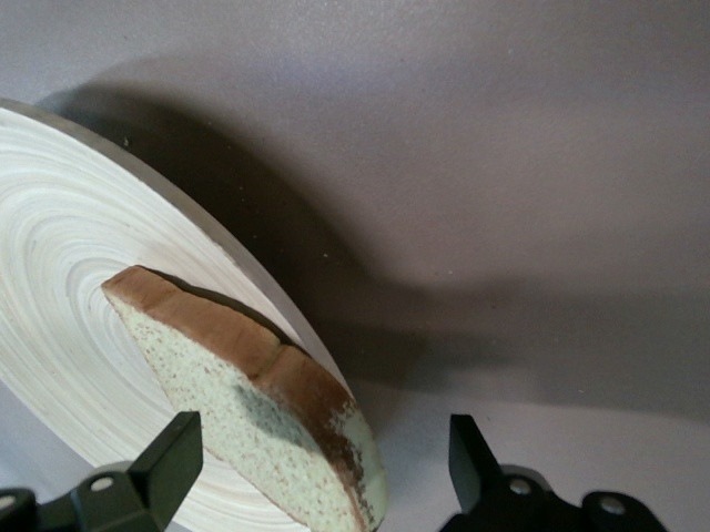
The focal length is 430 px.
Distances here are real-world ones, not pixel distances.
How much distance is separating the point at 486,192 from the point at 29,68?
200 millimetres

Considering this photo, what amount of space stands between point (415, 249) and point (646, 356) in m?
0.082

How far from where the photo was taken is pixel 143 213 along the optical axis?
15.5 cm

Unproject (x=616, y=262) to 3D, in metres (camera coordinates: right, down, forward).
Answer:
(0.076, -0.002, 0.126)

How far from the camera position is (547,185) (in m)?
0.123

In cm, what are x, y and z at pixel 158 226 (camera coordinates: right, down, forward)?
(-7.3, -1.5, 15.6)

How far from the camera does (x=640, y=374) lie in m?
0.141

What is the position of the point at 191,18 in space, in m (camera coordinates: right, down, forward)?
(-0.055, -0.083, 0.141)

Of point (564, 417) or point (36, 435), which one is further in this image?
point (36, 435)

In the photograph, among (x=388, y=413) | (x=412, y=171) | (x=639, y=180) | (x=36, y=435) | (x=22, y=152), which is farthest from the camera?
(x=36, y=435)

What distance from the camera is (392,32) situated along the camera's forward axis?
11.9cm

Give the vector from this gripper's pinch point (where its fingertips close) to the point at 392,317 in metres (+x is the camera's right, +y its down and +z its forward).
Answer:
(0.025, -0.040, 0.009)

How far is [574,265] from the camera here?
0.432ft

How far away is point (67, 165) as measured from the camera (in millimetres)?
154

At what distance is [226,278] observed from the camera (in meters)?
0.151

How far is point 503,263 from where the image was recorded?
14.1 cm

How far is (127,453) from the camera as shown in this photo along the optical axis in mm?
304

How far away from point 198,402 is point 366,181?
120 mm

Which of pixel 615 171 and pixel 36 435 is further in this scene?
pixel 36 435

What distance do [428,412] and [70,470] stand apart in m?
0.568

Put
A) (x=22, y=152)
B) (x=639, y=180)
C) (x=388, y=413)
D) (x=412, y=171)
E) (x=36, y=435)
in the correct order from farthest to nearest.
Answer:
(x=36, y=435), (x=388, y=413), (x=22, y=152), (x=412, y=171), (x=639, y=180)

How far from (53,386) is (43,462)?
1.310 feet

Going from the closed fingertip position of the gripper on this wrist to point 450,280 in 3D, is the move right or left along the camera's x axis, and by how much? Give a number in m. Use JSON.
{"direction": "right", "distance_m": 0.044}

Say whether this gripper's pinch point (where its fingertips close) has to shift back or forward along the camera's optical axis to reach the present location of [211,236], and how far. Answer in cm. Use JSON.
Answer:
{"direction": "back", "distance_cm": 2.3}

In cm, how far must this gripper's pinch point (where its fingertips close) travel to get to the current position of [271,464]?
3.2

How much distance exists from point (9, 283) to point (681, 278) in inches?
12.76

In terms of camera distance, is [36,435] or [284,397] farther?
[36,435]
